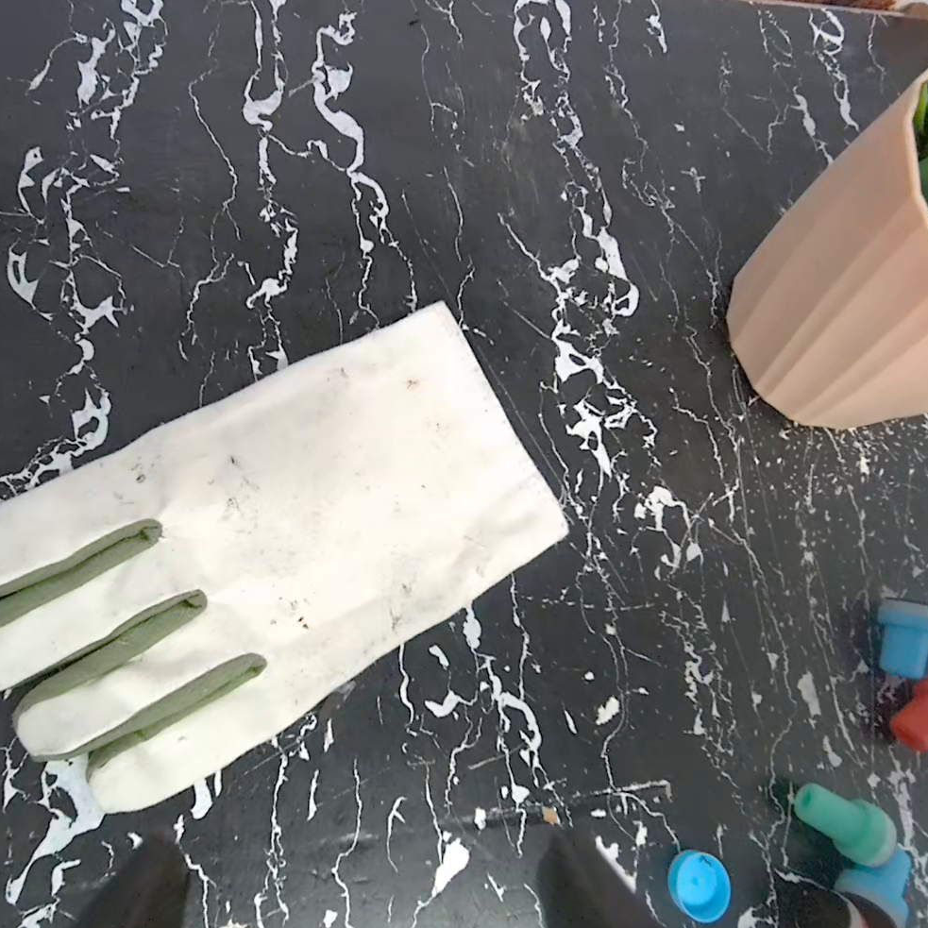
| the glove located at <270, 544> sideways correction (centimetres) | left by 4.4 |
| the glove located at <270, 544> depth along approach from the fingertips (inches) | 7.2 |
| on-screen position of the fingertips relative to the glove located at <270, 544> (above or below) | below |
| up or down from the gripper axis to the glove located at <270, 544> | down |
